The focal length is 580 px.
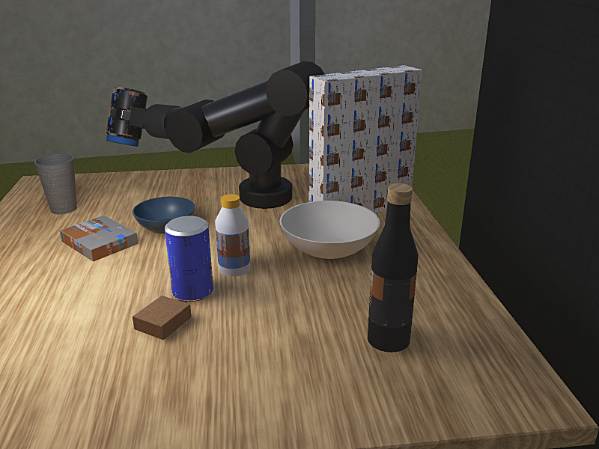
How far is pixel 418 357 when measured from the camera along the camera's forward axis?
2.568 feet

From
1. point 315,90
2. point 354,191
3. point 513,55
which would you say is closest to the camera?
point 315,90

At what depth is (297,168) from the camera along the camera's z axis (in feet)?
4.77

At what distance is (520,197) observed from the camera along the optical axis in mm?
1292

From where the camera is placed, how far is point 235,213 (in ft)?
3.09

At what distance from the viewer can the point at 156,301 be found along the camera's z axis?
86.6 cm

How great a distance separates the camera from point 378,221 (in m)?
1.04

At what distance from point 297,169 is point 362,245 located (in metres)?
0.50

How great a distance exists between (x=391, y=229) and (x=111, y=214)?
70.0 centimetres

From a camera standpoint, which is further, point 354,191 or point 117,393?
point 354,191

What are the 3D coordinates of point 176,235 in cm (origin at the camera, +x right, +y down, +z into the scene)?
(-18.2, 1.6, 85.5)

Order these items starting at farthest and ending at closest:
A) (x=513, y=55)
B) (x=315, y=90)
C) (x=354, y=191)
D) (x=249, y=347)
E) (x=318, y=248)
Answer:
1. (x=513, y=55)
2. (x=354, y=191)
3. (x=315, y=90)
4. (x=318, y=248)
5. (x=249, y=347)

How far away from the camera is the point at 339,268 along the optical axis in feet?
3.29

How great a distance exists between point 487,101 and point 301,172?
0.49 meters

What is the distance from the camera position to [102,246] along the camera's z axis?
103.0 cm

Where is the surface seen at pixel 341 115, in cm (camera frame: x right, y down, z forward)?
(7.9, -20.2, 107.2)

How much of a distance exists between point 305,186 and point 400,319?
24.58 inches

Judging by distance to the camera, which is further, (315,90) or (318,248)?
(315,90)

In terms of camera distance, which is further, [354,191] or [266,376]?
[354,191]

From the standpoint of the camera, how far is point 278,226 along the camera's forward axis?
3.782 feet

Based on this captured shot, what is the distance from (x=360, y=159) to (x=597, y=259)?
46.3 cm

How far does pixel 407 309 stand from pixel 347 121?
17.40 inches

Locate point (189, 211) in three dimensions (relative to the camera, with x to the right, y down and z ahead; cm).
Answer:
(-22.2, -2.6, 116.2)
